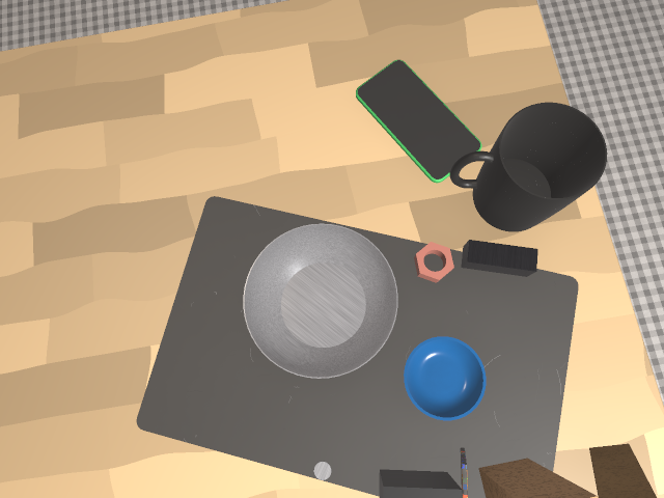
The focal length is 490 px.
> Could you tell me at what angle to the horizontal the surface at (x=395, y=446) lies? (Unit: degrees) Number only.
0
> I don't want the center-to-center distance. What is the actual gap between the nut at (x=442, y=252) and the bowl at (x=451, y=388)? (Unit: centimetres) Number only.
6.1
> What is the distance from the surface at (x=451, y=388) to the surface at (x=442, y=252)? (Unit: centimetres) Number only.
14.8
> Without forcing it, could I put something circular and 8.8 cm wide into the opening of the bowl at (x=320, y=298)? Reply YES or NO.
YES
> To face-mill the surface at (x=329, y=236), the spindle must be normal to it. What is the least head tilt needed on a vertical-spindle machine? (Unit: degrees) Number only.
65
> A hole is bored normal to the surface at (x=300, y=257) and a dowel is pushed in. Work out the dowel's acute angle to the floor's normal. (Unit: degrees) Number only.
44
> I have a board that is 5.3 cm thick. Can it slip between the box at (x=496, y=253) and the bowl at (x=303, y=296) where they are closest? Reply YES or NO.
YES
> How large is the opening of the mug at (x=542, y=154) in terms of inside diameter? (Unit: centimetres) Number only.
9.5
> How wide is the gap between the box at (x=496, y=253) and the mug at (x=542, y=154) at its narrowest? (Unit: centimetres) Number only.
2.3
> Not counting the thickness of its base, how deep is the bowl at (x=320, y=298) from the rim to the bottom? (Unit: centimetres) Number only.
5.3
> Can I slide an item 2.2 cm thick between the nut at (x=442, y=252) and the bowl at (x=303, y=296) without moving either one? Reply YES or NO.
YES
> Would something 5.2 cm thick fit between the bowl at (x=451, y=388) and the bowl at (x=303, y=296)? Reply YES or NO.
NO
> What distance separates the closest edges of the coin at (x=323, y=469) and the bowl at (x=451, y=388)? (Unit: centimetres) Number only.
11.1
